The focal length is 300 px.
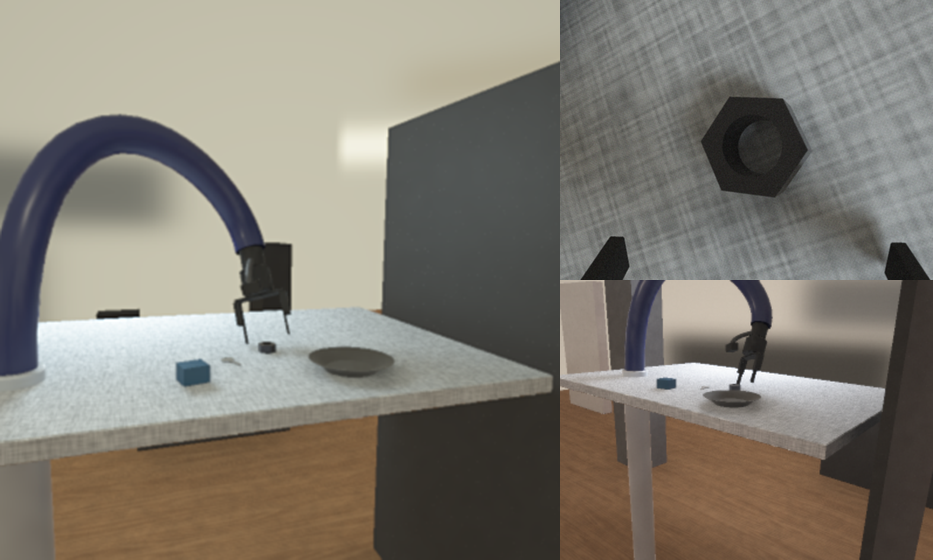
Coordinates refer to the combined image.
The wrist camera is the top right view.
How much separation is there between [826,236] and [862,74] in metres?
0.059

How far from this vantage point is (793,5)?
11.6 cm

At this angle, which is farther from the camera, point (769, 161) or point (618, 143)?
point (618, 143)

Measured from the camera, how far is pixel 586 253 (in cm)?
13.8

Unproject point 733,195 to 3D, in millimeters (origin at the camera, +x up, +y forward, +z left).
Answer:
(-22, 119, 5)

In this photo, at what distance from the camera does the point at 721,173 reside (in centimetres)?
10.3

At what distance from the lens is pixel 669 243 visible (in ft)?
0.413

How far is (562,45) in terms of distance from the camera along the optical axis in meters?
0.148

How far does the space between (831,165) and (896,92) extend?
3.3cm

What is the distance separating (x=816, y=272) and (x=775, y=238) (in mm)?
18

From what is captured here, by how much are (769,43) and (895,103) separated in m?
0.051

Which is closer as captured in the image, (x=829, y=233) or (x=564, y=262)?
(x=829, y=233)

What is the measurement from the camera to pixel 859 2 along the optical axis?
0.356ft

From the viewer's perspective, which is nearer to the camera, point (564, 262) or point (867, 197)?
point (867, 197)

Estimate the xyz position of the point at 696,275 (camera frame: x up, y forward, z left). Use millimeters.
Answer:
(-55, 122, 20)

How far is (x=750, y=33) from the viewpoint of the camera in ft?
0.394

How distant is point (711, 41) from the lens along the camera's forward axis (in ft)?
0.410

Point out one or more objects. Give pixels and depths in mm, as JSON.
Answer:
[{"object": "nut", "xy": [729, 137], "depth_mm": 108}]
